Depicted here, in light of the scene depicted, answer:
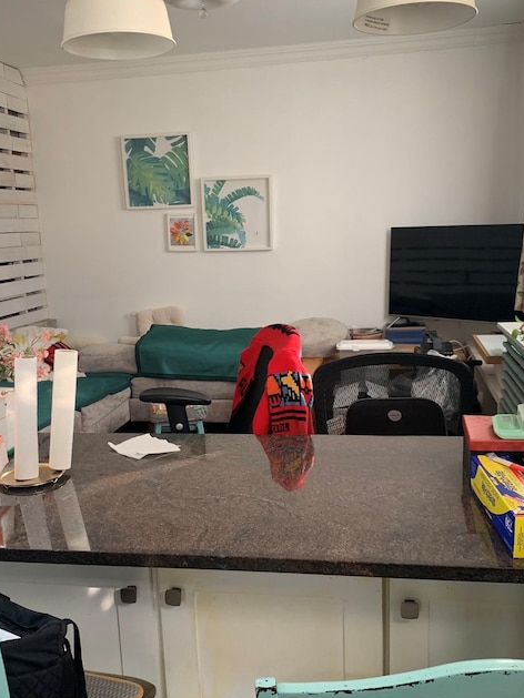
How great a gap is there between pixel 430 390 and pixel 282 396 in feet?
1.48

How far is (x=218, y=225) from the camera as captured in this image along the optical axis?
5035 millimetres

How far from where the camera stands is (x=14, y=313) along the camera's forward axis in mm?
4873

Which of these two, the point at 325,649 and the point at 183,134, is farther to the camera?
the point at 183,134

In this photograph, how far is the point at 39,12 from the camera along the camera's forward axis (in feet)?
12.4

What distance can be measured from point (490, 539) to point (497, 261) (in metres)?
3.55

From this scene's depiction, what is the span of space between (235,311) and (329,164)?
1196 millimetres

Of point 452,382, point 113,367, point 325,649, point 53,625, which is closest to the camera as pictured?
point 53,625

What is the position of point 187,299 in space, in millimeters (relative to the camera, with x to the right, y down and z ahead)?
(-551, -363, 5192)

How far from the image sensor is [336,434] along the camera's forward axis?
2099mm

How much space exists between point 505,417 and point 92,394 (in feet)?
10.0

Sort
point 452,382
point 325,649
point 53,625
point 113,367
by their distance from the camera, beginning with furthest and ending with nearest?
point 113,367
point 452,382
point 325,649
point 53,625

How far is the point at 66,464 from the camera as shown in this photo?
1610 millimetres

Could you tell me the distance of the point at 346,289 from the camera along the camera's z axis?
4989mm

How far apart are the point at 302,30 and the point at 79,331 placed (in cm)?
262

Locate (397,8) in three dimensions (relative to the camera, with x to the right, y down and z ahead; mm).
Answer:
(366, -918, 1979)

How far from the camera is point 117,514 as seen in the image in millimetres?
1383

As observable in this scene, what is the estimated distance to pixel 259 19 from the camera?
13.5 ft

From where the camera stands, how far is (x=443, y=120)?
4.72 metres

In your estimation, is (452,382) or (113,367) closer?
(452,382)

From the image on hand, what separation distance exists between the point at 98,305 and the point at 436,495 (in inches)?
167

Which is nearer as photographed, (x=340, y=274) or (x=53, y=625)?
(x=53, y=625)

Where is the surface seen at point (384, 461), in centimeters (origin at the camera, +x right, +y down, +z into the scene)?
(29, 26, 165)
